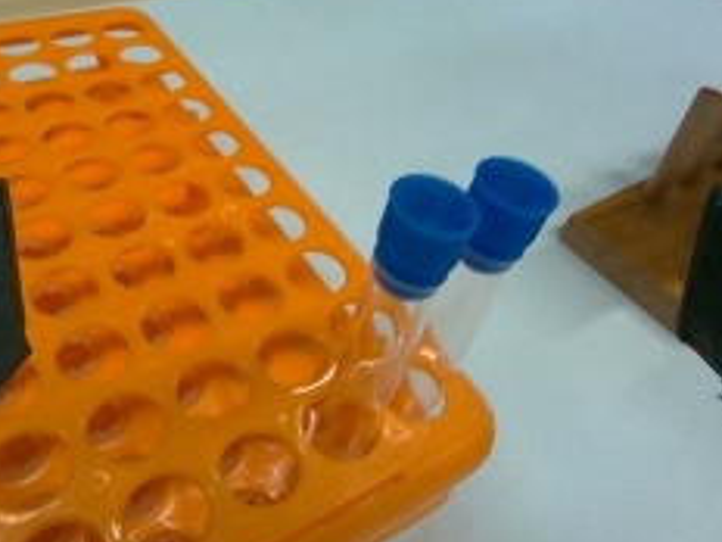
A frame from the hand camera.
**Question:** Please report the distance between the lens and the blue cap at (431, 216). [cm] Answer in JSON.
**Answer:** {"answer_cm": 11.8}

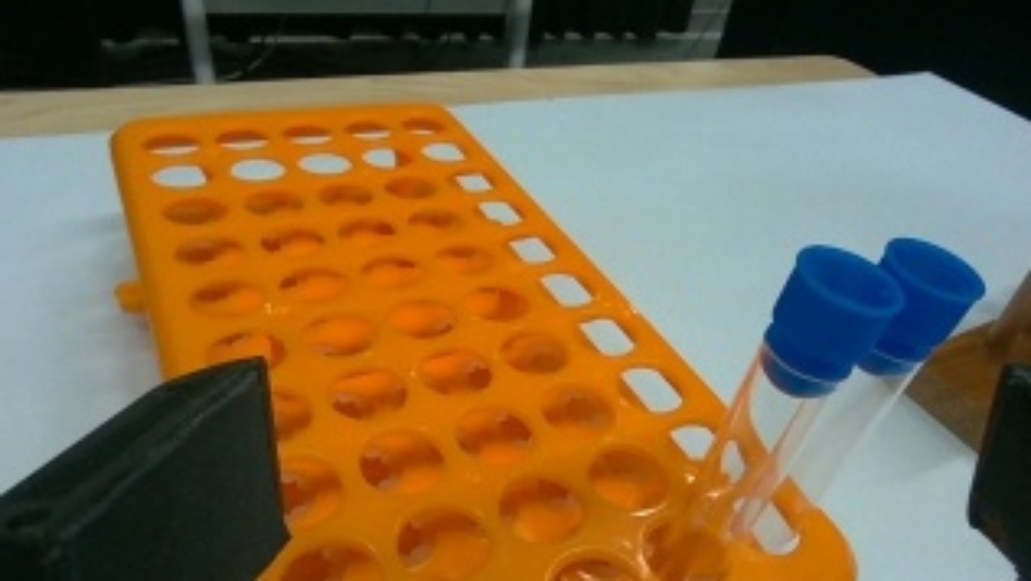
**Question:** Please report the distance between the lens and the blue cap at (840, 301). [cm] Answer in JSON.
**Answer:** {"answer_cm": 9.7}

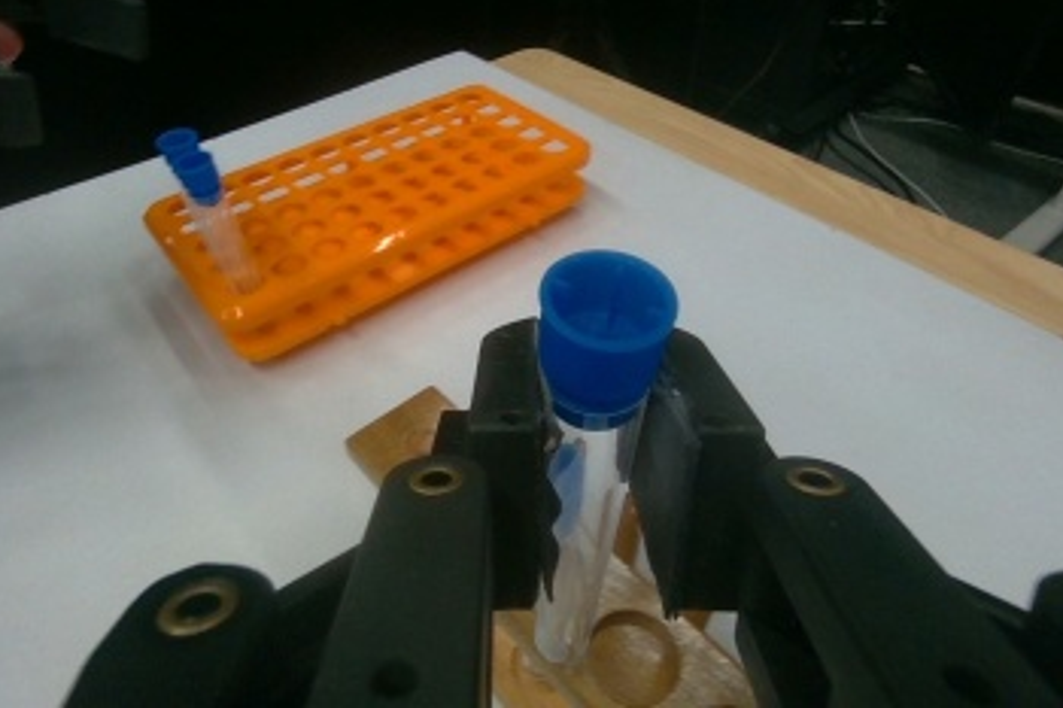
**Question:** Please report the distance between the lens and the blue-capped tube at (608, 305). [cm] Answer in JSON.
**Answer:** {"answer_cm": 7.1}

